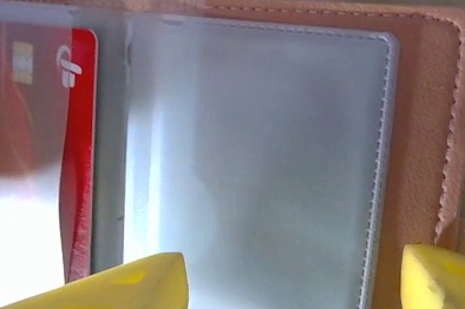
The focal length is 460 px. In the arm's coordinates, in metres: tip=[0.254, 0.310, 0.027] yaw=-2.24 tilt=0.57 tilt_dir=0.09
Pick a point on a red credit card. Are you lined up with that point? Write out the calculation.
Red credit card: at (82, 113)
Spot straight below the gripper: (315, 247)
Gap right in the picture ≈ -0.064 m
Gap up in the picture ≈ 0.031 m
Picture right, in the arm's axes = (cos(yaw), sin(yaw)) = (cos(-2.24), sin(-2.24)) = (-0.620, -0.784)
Picture up, in the arm's axes = (-sin(yaw), cos(yaw)) = (0.784, -0.620)
Move = gap right × picture right + gap up × picture up = -0.064 × (-0.620, -0.784) + 0.031 × (0.784, -0.620) = (0.064, 0.031) m
Target = tip + move = (0.254, 0.310) + (0.064, 0.031) = (0.318, 0.341) m
Length of the move = √(0.064² + 0.031²) = 0.071 m
Lined up (within 0.02 m)? 0.071 ≥ 0.02, so no
